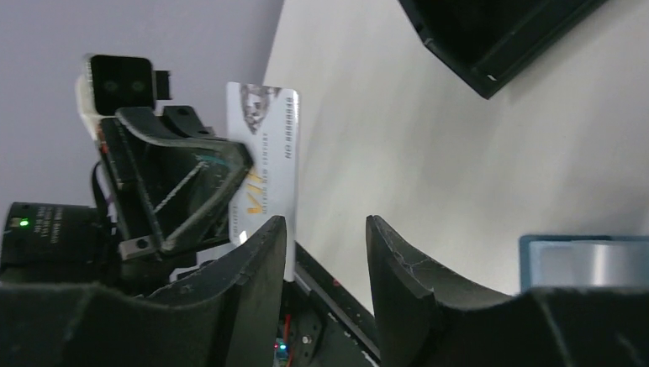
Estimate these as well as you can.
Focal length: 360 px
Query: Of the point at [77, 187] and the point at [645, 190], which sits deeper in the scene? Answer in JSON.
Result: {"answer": "point at [77, 187]"}
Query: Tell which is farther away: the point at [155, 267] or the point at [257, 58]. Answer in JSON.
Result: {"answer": "point at [257, 58]"}
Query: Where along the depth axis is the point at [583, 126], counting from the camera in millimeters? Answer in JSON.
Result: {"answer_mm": 248}
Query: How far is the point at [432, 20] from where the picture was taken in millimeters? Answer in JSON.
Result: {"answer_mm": 287}
